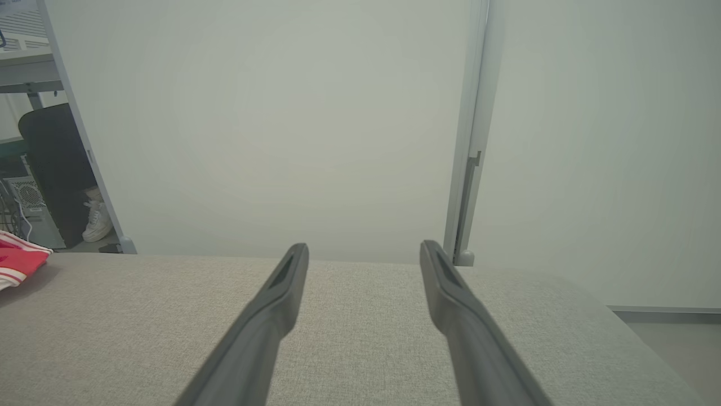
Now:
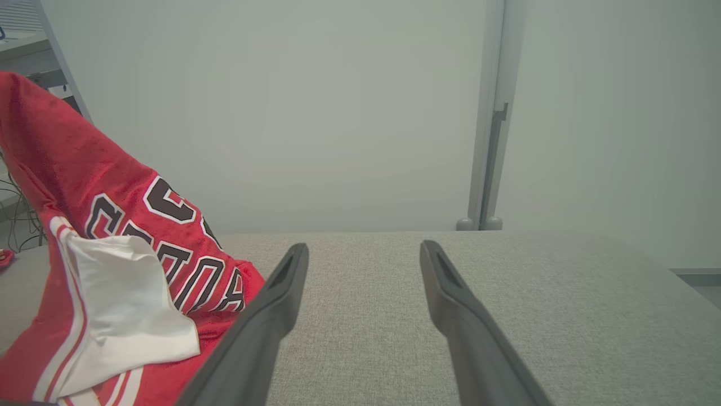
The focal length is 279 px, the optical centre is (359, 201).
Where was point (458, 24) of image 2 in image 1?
[440, 79]
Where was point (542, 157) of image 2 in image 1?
[510, 199]
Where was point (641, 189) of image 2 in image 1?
[597, 233]
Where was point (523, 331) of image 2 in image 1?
hidden
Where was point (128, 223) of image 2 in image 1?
moved
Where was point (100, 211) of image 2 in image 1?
moved
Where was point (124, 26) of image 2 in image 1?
[130, 50]
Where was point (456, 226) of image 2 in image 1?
hidden
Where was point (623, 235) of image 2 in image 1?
[581, 274]
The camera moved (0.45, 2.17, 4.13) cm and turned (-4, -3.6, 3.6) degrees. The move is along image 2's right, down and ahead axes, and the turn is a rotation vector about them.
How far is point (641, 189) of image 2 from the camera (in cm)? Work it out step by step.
Same point in image 1: (597, 233)
Lens distortion: too large to triangulate
Depth ≈ 59.5 cm
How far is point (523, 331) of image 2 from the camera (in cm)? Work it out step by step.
Same point in image 1: hidden, so can't triangulate
Depth ≈ 24.0 cm
